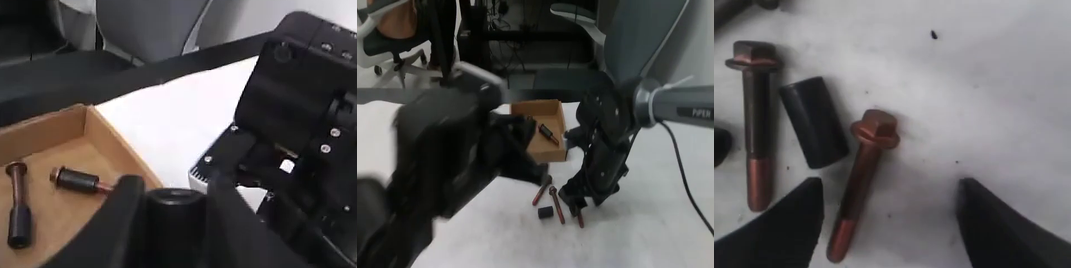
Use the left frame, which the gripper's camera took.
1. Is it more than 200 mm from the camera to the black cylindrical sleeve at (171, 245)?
No
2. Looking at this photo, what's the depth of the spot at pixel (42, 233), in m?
Roughly 0.386 m
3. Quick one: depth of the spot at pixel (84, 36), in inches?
Roughly 68.0 in
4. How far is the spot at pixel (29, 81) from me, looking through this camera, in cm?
Roughly 109.7 cm
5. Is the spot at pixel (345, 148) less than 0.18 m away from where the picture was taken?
No
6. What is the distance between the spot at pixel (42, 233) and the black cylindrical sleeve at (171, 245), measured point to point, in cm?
Roughly 30.5 cm
